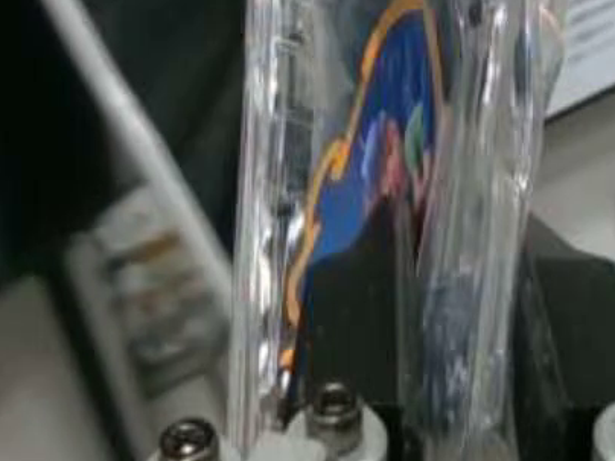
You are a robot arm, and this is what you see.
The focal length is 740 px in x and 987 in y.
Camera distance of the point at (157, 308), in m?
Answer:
1.86
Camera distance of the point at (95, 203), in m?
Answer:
1.18
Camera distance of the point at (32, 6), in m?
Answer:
1.14
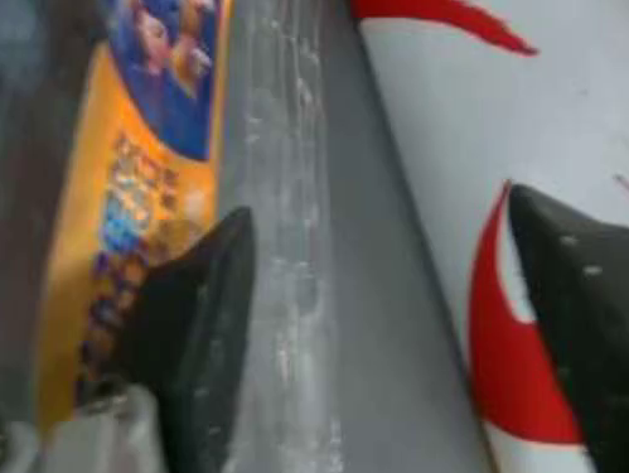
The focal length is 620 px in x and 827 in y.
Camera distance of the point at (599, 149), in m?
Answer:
0.27
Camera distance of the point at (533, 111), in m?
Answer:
0.28
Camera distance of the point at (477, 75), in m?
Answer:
0.30
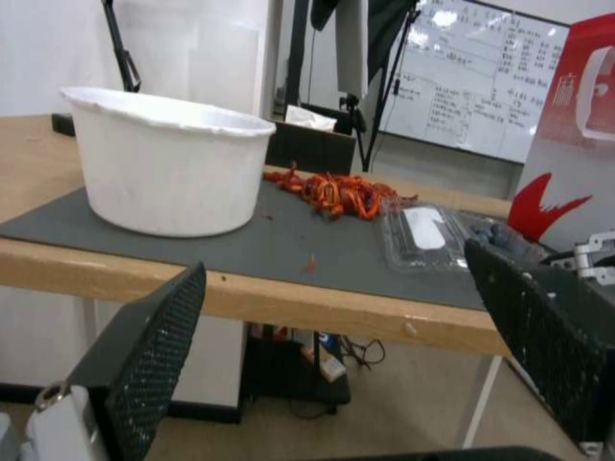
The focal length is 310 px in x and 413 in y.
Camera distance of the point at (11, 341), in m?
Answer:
0.99
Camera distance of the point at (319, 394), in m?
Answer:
1.22
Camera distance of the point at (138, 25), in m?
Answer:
0.78
